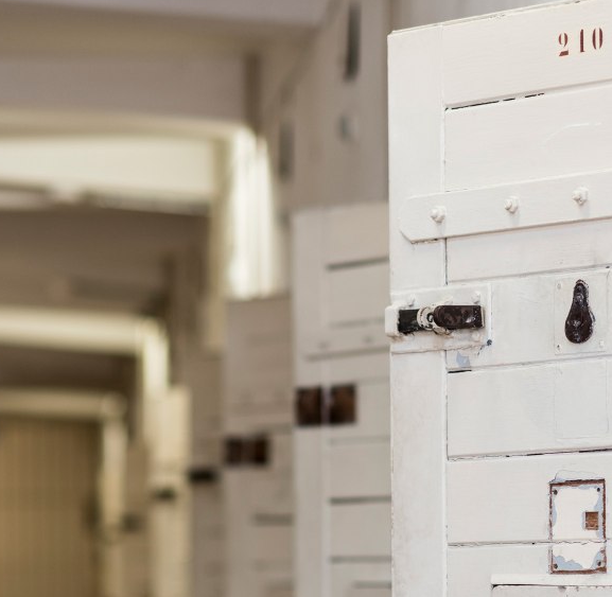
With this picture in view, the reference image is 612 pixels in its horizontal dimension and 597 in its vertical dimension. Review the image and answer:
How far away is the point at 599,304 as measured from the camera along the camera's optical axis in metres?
5.95

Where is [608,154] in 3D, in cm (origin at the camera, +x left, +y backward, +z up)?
(-70, -600, 33)

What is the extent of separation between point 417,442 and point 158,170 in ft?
44.5

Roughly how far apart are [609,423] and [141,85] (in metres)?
11.0

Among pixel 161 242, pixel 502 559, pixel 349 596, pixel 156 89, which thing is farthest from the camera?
pixel 161 242

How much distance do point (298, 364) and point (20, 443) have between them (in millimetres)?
33206

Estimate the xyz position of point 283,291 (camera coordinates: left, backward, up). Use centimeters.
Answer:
(13, -1458, 4)

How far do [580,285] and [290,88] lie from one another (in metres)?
8.48

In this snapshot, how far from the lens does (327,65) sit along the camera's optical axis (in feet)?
41.3

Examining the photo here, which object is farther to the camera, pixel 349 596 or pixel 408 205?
pixel 349 596

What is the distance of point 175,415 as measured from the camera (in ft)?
58.2

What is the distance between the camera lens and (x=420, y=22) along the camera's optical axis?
31.7 ft

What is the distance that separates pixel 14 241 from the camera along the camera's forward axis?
71.9 feet

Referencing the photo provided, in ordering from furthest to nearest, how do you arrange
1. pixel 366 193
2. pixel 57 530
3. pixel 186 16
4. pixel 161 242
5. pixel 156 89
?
pixel 57 530 → pixel 161 242 → pixel 156 89 → pixel 186 16 → pixel 366 193

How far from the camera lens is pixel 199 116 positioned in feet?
55.3

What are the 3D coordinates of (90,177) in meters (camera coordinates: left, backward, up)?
(1.61, -19.39, 0.91)

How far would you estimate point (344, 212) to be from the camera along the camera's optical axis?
9263 millimetres

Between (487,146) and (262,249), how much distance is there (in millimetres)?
9761

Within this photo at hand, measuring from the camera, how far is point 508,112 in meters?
6.29

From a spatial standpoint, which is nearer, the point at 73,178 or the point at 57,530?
the point at 73,178

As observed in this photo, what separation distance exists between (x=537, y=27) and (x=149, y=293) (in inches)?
784

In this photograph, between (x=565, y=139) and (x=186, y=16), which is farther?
(x=186, y=16)

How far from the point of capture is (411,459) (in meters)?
6.31
